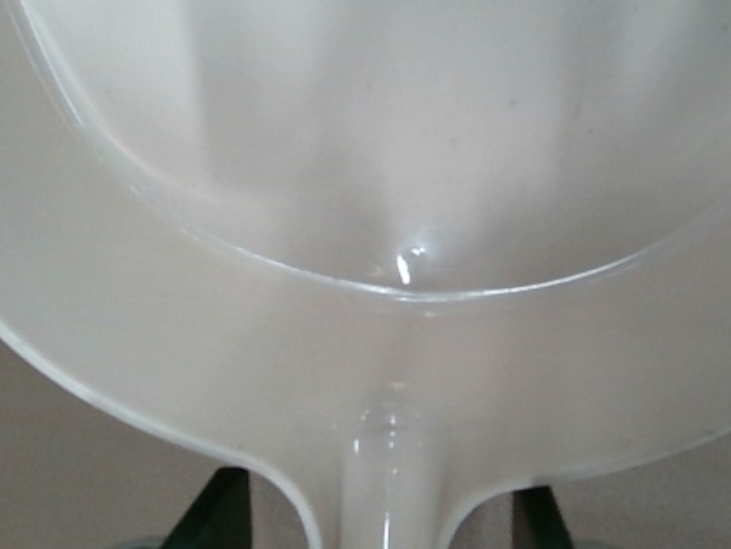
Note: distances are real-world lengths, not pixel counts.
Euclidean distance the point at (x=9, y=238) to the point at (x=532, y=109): 4.6 inches
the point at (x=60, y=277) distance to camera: 5.7 inches
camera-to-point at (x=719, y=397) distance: 4.9 inches
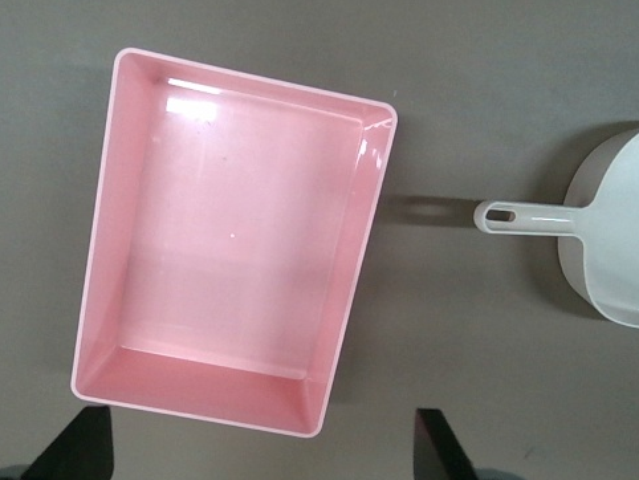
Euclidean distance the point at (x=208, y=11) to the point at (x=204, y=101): 3.4 inches
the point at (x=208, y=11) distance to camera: 19.8 inches
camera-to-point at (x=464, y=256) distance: 22.9 inches
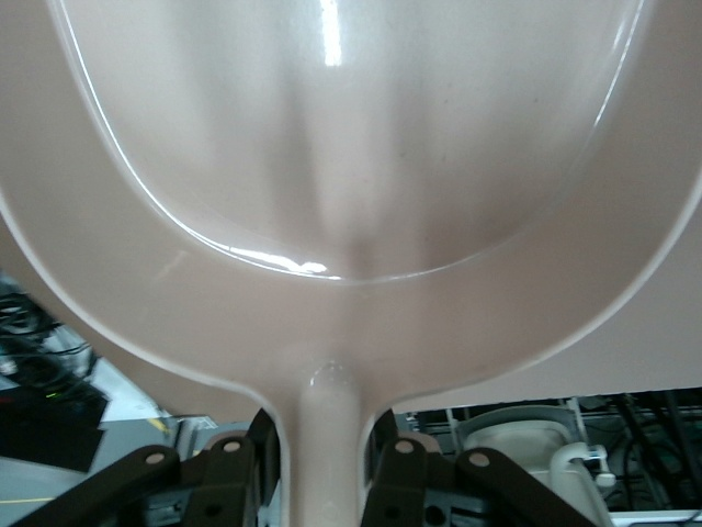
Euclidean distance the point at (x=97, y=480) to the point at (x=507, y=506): 3.8 inches
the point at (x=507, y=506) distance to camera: 3.6 inches
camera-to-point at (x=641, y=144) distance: 5.8 inches
